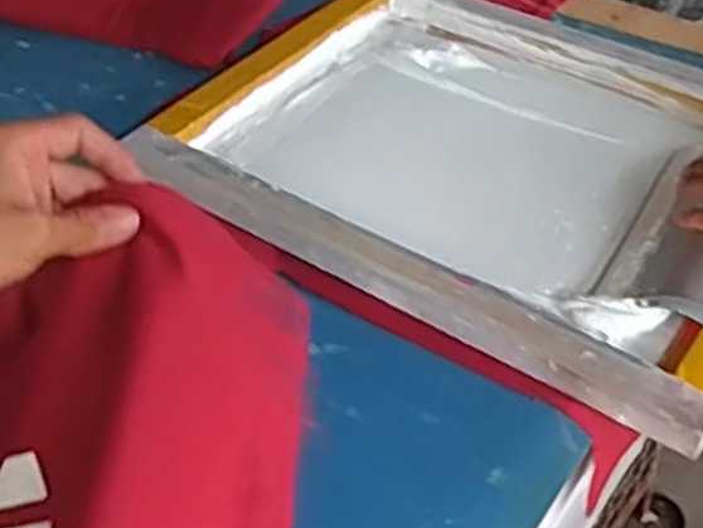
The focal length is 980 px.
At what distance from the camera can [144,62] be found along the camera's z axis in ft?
3.774

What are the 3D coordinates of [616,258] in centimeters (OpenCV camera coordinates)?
(23.2, -0.5, 86.1)

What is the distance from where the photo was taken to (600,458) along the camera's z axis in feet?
2.746

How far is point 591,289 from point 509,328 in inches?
4.31

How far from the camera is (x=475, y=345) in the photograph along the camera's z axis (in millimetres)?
788

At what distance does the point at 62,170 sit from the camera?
1.555 feet

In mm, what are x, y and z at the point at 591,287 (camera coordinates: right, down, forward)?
(207, 20, 848)

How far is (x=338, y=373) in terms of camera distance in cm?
79.4

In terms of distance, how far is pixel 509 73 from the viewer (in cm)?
110.2

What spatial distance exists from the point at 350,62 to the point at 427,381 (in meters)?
0.467

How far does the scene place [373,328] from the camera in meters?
0.830

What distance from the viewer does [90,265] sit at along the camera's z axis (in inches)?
18.68

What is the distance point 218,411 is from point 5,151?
15.3 centimetres

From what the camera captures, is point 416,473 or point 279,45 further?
point 279,45

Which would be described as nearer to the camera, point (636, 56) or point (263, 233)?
point (263, 233)

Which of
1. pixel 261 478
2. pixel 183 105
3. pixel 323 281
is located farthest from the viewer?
pixel 183 105

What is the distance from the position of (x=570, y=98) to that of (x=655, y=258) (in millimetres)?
291

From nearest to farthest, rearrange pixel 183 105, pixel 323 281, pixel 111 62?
pixel 323 281
pixel 183 105
pixel 111 62

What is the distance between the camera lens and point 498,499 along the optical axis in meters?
0.705

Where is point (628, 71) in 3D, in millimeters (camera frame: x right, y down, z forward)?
(303, -211, 1070)

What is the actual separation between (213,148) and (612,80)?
0.441 meters

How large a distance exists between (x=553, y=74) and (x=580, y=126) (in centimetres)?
8.6
